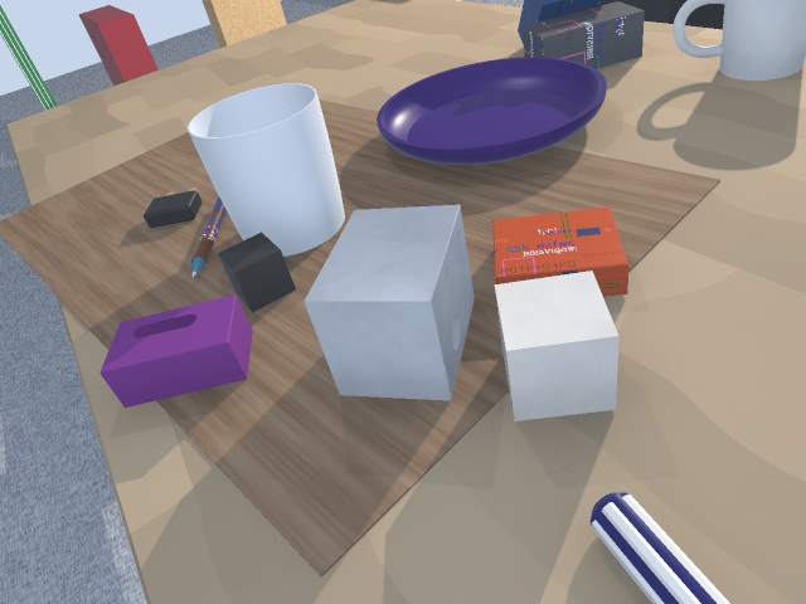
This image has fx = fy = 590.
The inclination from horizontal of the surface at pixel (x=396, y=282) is 0 degrees.
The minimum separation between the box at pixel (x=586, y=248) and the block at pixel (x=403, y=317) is 1.4 centimetres.
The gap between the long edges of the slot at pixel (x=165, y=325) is 1.2 centimetres.
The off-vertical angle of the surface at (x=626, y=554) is 37 degrees.
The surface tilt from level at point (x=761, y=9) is 87 degrees.
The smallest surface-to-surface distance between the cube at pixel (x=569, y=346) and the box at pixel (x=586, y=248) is 3.6 centimetres.
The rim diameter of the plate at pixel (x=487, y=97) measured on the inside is 19.4 centimetres.
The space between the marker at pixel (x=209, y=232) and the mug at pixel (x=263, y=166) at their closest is 2.3 centimetres.
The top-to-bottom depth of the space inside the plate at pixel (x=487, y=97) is 2.4 centimetres.
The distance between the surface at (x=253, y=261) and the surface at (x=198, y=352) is 7.8 centimetres.
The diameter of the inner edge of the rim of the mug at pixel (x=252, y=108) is 9.0 centimetres.
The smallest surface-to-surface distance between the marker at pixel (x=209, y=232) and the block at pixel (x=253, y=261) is 4.0 centimetres.
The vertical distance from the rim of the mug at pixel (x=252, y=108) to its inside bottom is 9.3 centimetres.
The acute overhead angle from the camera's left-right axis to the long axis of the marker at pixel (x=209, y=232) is 87 degrees.
